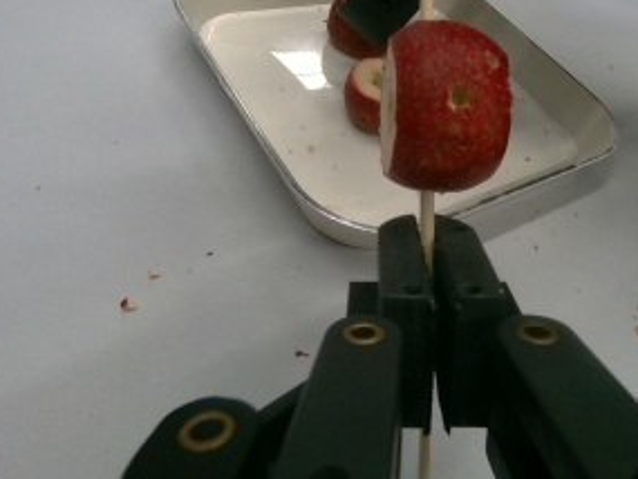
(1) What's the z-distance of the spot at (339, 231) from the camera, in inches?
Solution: 5.6 inches.
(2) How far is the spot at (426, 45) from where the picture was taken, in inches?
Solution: 3.0 inches.
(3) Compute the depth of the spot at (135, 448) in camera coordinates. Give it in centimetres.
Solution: 11.4 centimetres.
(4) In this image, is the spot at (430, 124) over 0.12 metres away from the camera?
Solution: No.
